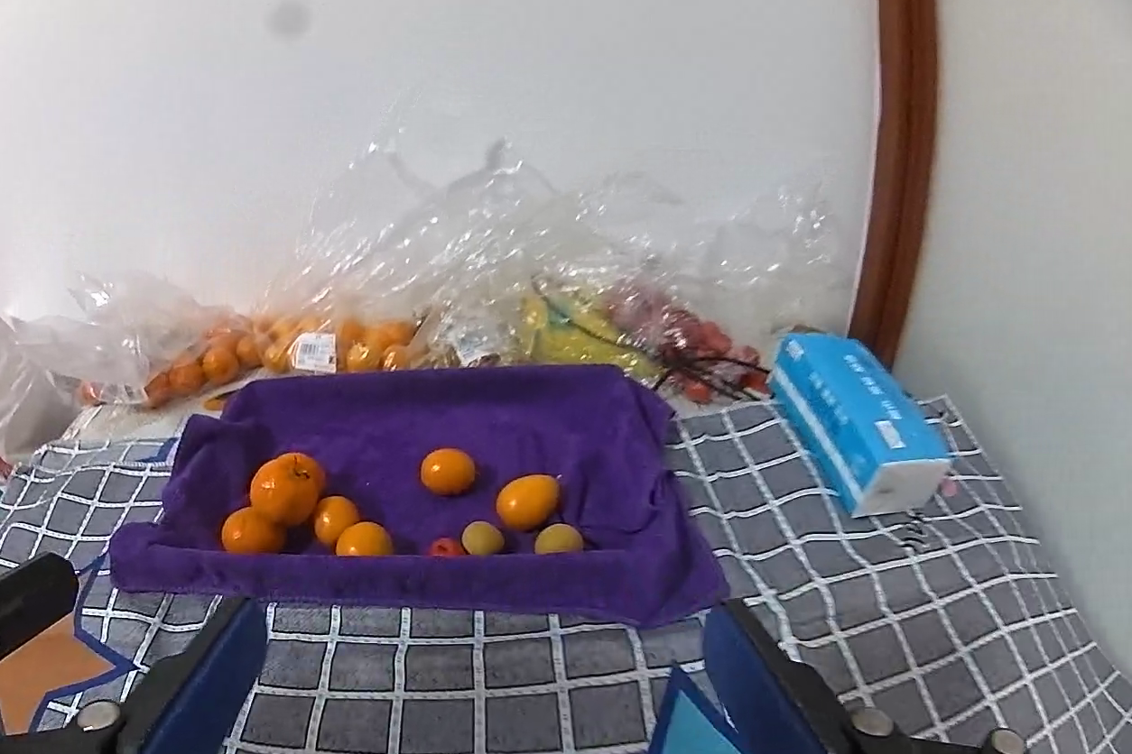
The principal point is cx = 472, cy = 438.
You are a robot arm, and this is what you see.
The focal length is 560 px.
**Question:** so where's the blue tissue pack relative to the camera? x, y, z please, in centimeters, axes x right, y down, z forward.
**Answer:** (27.1, -2.6, 33.0)

